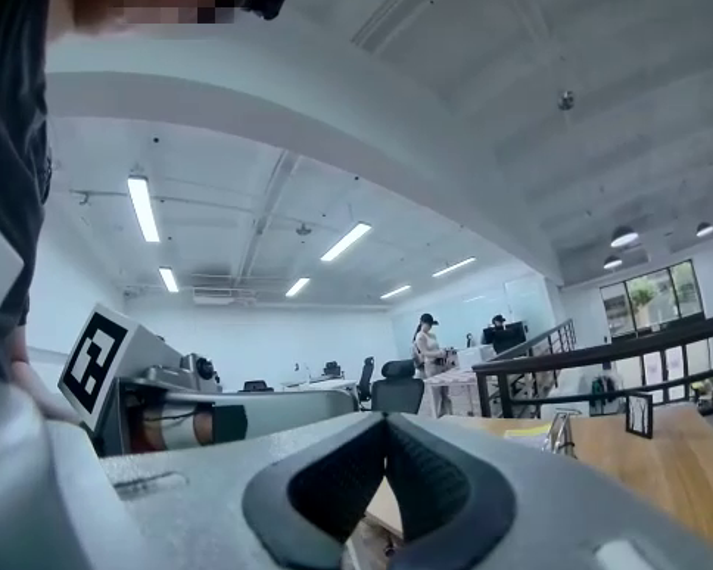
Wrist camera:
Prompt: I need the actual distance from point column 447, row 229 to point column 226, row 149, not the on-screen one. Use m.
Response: 4.26 meters

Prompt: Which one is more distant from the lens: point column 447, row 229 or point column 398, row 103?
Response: Point column 447, row 229

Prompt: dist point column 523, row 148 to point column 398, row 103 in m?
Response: 2.53 meters

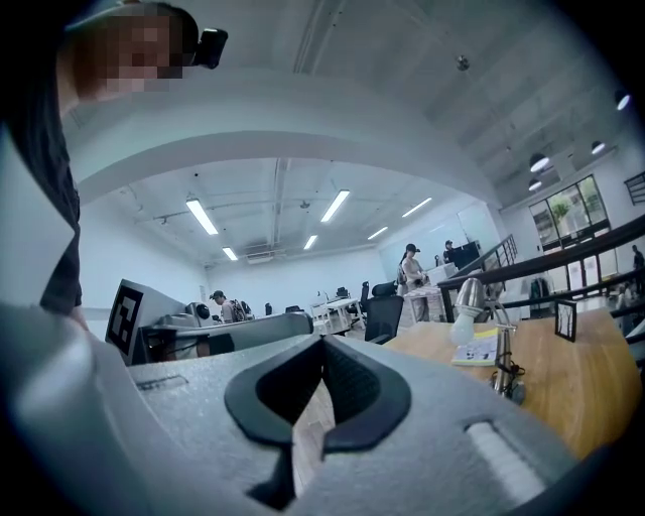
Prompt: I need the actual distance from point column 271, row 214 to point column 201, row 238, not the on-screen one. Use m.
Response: 2.21 meters

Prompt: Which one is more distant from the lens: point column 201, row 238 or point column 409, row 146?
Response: Point column 201, row 238

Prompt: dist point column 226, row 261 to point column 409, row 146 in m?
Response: 5.92 meters

